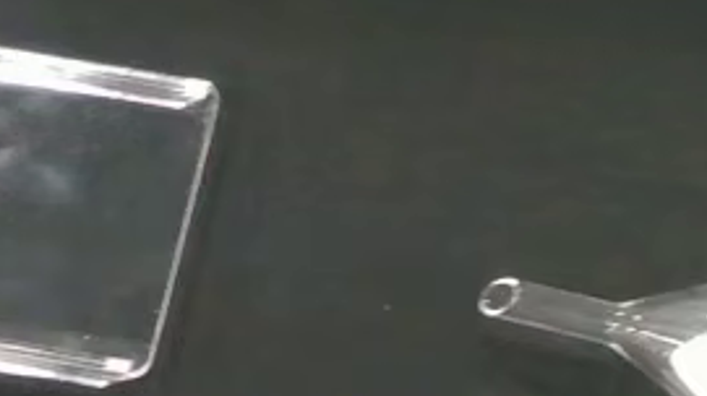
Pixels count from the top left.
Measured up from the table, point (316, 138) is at 0.0 centimetres.
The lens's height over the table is 40.2 centimetres.
